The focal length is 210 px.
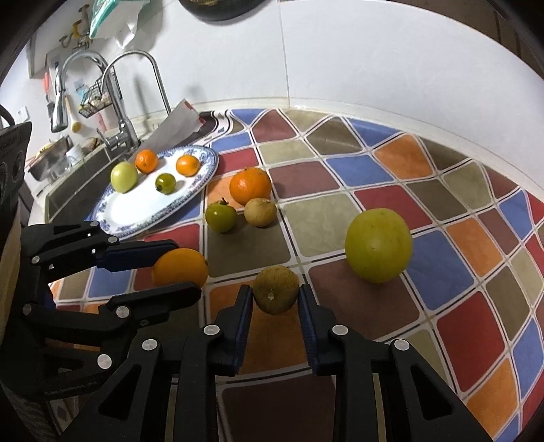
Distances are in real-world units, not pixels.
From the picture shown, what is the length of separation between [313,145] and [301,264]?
0.21m

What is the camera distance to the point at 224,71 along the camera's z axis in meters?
0.31

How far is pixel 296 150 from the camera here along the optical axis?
0.941ft

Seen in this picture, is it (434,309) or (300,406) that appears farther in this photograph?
(434,309)

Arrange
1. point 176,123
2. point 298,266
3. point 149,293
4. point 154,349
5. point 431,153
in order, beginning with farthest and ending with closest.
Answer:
point 176,123, point 431,153, point 298,266, point 149,293, point 154,349

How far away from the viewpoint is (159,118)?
48.7cm

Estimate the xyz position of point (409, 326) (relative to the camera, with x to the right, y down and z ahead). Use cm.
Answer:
(9.5, 6.5, 11.5)

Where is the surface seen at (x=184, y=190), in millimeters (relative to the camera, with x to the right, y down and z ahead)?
(-113, -53, 239)

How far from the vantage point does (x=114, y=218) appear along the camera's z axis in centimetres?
23.1

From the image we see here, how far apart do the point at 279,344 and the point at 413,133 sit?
0.30m

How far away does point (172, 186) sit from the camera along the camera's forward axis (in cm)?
24.2

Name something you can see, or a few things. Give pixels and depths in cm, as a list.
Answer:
- paper sheet (177, 126): 35.5 cm
- small brown-green fruit (276, 289): 10.8 cm

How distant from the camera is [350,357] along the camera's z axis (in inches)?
2.39

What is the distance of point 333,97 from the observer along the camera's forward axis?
27.2cm

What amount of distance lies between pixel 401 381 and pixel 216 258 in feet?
0.52

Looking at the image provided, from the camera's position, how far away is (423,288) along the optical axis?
131 millimetres

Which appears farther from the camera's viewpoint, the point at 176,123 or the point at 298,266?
the point at 176,123

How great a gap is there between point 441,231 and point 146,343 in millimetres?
247
